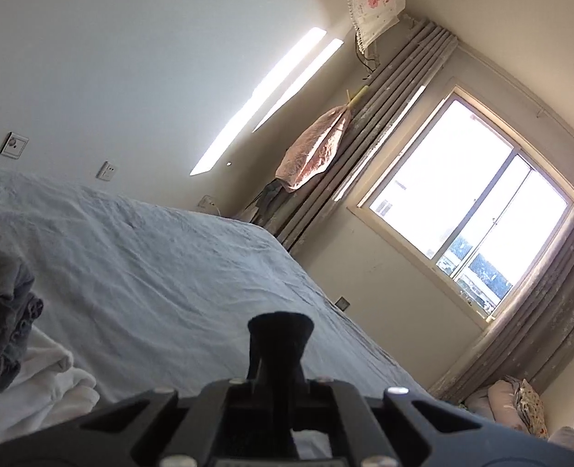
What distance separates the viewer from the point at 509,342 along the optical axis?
1.942 m

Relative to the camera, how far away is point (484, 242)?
2315mm

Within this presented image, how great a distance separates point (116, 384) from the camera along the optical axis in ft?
0.982

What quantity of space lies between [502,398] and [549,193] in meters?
1.664

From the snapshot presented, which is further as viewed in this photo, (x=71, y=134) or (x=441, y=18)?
(x=441, y=18)

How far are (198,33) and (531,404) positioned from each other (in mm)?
2605

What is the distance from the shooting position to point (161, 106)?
1421 mm

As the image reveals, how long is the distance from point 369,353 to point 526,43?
2254mm

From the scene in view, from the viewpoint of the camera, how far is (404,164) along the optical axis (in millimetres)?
2547

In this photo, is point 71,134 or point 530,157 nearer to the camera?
point 71,134

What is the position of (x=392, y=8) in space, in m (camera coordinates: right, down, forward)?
(0.707, -1.550, 1.893)

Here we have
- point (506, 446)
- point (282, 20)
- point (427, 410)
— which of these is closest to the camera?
point (506, 446)

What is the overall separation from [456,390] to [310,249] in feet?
4.882

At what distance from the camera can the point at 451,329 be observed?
2205mm

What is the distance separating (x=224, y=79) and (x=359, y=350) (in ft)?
4.588

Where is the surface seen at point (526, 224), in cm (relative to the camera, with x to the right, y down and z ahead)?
(186.6, -14.0, 222.1)

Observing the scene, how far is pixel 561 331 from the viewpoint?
1869 mm

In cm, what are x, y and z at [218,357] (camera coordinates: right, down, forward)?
(-10.5, 18.6, 49.0)

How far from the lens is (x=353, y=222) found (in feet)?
8.231

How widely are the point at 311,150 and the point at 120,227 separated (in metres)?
1.783

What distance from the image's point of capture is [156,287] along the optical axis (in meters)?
0.538

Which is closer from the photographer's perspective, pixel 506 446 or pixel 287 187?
pixel 506 446

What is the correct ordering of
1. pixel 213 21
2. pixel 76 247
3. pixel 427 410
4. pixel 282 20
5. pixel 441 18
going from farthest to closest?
pixel 441 18 → pixel 282 20 → pixel 213 21 → pixel 76 247 → pixel 427 410
